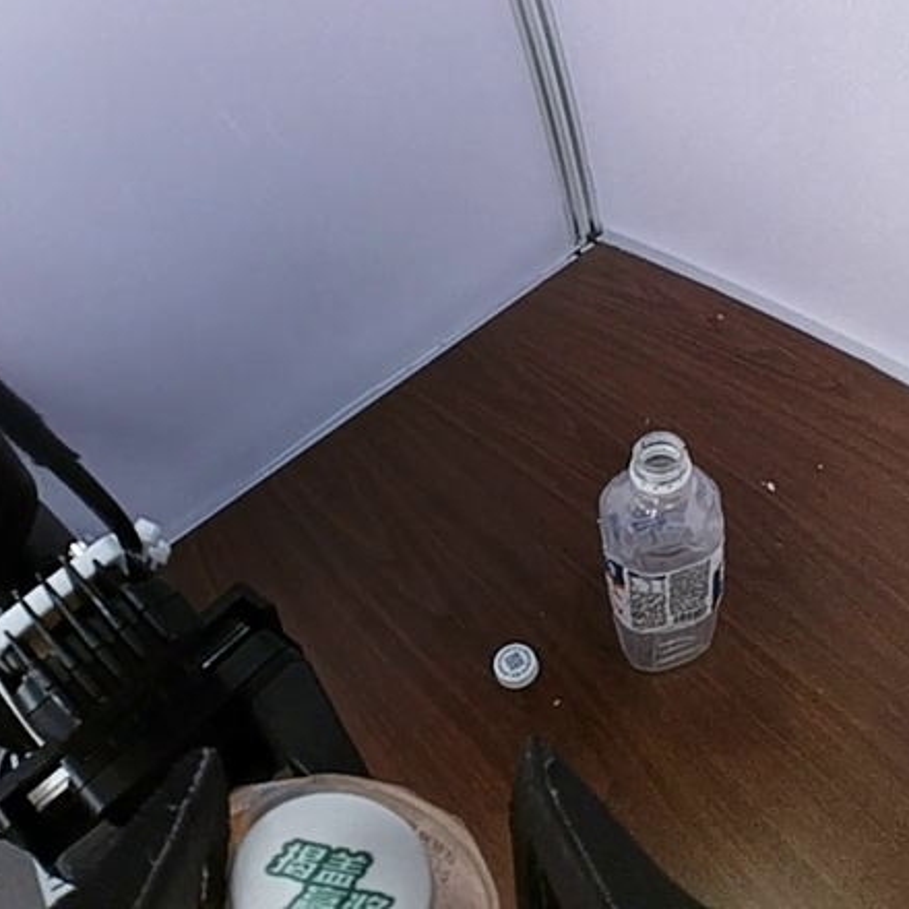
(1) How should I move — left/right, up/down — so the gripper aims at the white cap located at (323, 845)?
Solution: Left: 0.007 meters / down: 0.004 meters.
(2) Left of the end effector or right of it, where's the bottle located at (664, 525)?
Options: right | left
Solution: right
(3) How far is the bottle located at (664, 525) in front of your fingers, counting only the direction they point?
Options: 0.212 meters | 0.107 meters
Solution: 0.212 meters
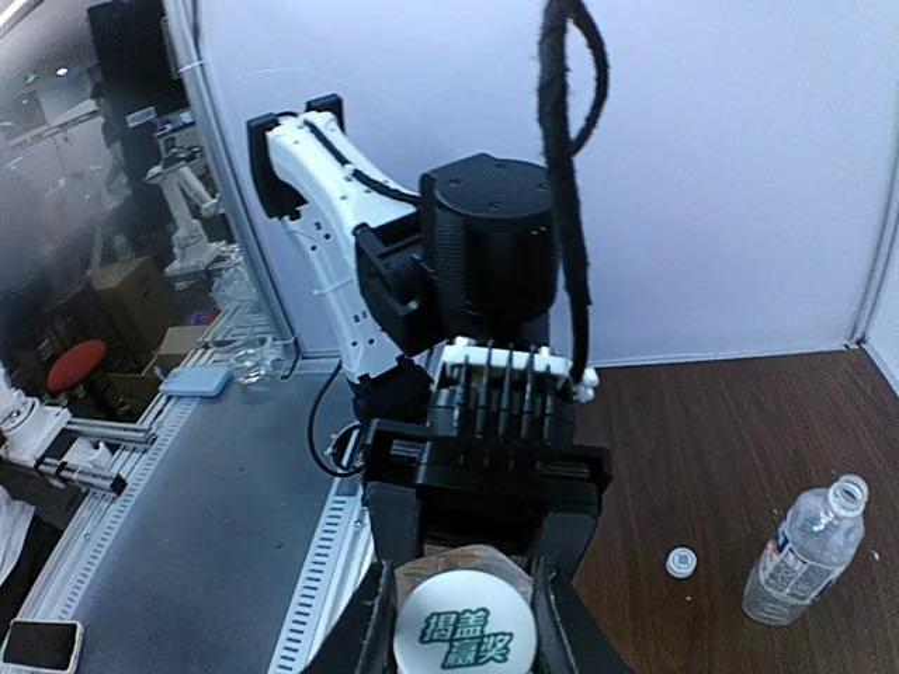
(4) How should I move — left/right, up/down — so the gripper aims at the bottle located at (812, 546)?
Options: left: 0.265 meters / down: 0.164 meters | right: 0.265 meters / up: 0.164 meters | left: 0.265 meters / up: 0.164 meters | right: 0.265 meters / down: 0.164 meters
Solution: right: 0.265 meters / down: 0.164 meters
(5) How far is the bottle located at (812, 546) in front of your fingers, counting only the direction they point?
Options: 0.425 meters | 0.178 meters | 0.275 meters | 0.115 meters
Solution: 0.115 meters
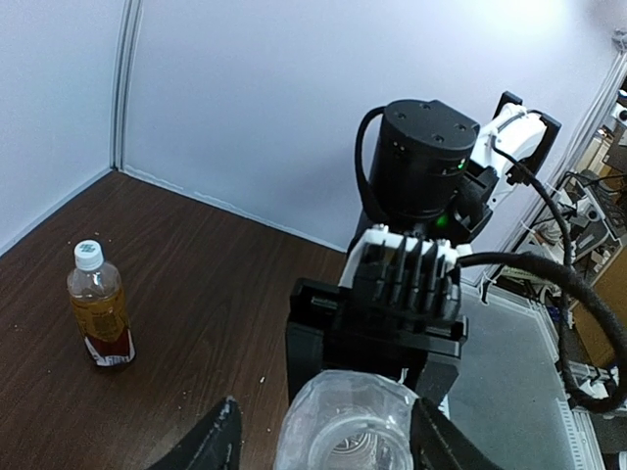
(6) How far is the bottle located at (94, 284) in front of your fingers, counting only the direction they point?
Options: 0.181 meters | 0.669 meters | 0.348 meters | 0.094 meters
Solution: 0.181 meters
